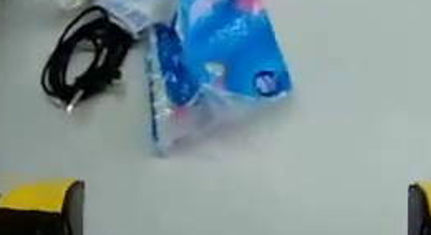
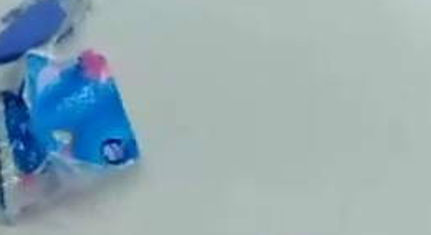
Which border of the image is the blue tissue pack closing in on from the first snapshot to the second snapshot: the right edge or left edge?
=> Left edge.
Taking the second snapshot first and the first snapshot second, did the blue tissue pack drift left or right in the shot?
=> Right.
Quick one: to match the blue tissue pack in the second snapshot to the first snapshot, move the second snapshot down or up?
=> Up.
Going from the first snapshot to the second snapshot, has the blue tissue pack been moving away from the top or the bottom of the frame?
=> The top.
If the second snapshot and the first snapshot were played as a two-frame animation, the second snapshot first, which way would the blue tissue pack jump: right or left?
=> Right.
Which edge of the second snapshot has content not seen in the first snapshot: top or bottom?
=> Top.
